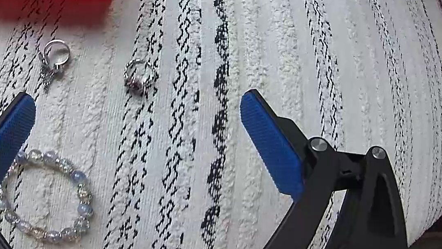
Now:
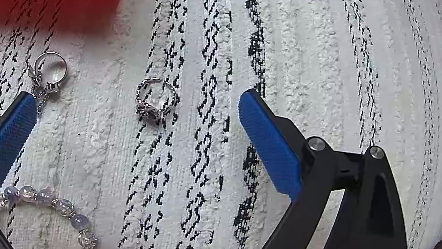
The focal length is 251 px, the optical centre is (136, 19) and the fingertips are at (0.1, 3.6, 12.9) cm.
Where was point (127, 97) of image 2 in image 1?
[117, 75]
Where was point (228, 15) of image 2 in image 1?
[198, 11]
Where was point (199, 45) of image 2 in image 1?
[174, 34]
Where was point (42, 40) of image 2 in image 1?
[49, 32]
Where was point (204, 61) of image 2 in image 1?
[178, 47]
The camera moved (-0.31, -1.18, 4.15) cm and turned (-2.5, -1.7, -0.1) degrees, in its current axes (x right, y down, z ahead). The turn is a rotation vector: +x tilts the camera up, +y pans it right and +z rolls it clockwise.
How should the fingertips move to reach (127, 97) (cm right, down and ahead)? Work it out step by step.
Same point in image 1: (117, 75)
Lens distortion: small
Without the rotation = (117, 75) rotated by (2.5, 1.7, 0.1) degrees = (125, 63)
Shift in y = 63 − 97 = -34 px
Pixels from centre = 63 − 19 = 44 px
Depth = (focal length × move down − pixels from centre × move ahead) / shift = (251 × (-1.18) − 44 × 4.15) / (-34) = (-296.18 − 182.6) / (-34) = -478.78 / (-34) = 14.1 cm
Right of the camera = (x − centre x) × depth / focal length = (127 − 136) × 14.1 / 251 = -0.5 cm
Down from the camera = (y − centre y) × depth / focal length = (97 − 19) × 14.1 / 251 = 4.4 cm
Offset = (right, down, depth) − fingertips = (-0.5, 4.4, 14.1) − (0.1, 3.6, 12.9) = (-0.6, 0.8, 1.2) cm
Is that point where the fingertips would close? maybe
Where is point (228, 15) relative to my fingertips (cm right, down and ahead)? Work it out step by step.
Same point in image 1: (198, 11)
Lens distortion: too large to triangulate
Depth ≈ 15.4 cm
Right of the camera ≈ 5.9 cm
Down from the camera ≈ -0.3 cm
Offset = (right, down, depth) − fingertips = (5.9, -0.3, 15.4) − (0.1, 3.6, 12.9) = (5.8, -3.9, 2.5) cm
Is that point where the fingertips would close? no
